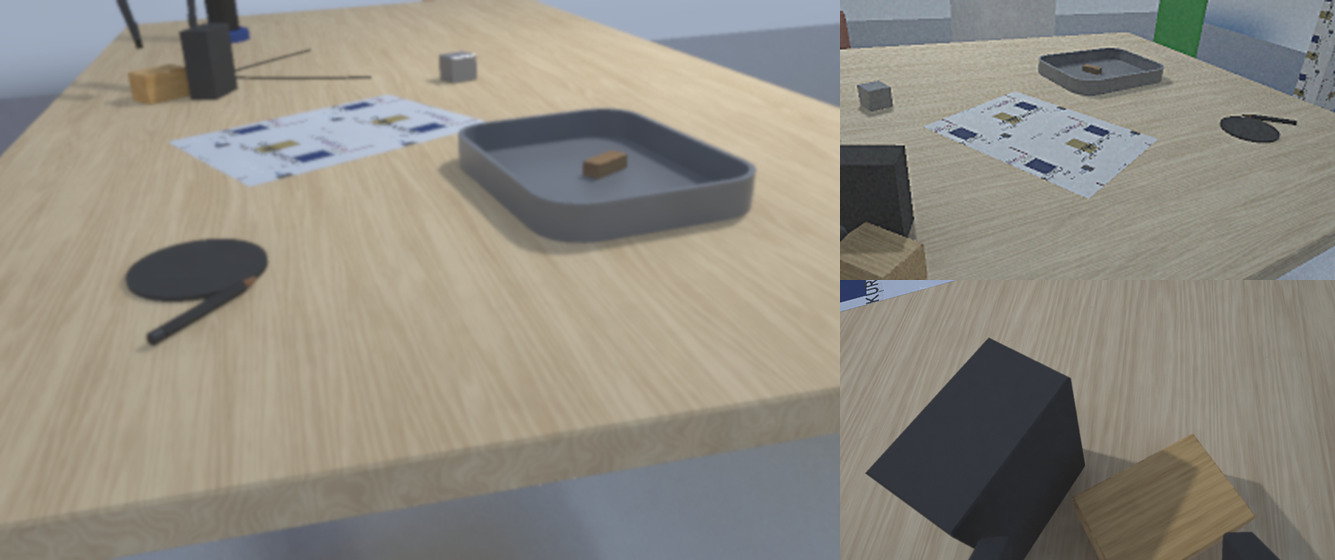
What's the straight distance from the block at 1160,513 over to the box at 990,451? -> 79 millimetres.
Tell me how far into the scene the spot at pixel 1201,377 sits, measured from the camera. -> 239 millimetres.
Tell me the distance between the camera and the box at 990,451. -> 124 millimetres.
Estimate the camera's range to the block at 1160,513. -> 162 millimetres.
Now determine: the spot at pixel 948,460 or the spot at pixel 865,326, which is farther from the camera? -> The spot at pixel 865,326.
